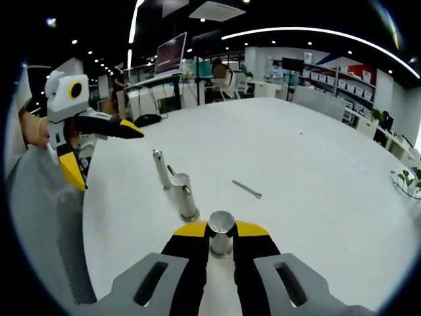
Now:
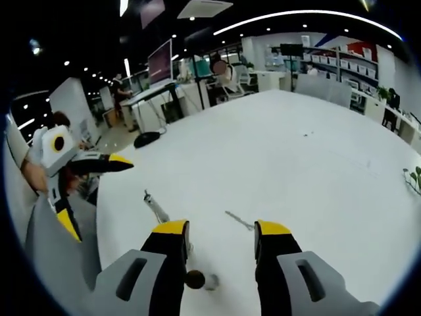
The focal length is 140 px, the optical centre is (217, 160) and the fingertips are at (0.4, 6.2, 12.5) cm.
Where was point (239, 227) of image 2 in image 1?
[247, 194]
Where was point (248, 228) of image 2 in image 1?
[256, 196]
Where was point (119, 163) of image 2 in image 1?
[130, 130]
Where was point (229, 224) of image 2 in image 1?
[237, 191]
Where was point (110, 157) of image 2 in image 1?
[122, 122]
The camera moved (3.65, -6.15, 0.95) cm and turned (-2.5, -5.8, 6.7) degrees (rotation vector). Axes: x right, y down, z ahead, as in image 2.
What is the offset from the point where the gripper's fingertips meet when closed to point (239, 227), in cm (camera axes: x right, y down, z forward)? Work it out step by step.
Same point in image 1: (247, 194)
Lens distortion: too large to triangulate
Depth by eye ≈ 18.5 cm
Right of the camera ≈ 3.3 cm
Down from the camera ≈ 9.7 cm
From the fingertips = (right, down, depth) − fingertips = (3.3, 9.7, 18.5) − (0.4, 6.2, 12.5) = (2.9, 3.5, 6.0) cm
Between the fingers? no
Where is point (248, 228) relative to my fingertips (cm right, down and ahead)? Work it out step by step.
Same point in image 1: (256, 196)
Lens distortion: too large to triangulate
Depth by eye ≈ 18.1 cm
Right of the camera ≈ 4.4 cm
Down from the camera ≈ 9.7 cm
From the fingertips = (right, down, depth) − fingertips = (4.4, 9.7, 18.1) − (0.4, 6.2, 12.5) = (4.0, 3.5, 5.6) cm
Between the fingers? no
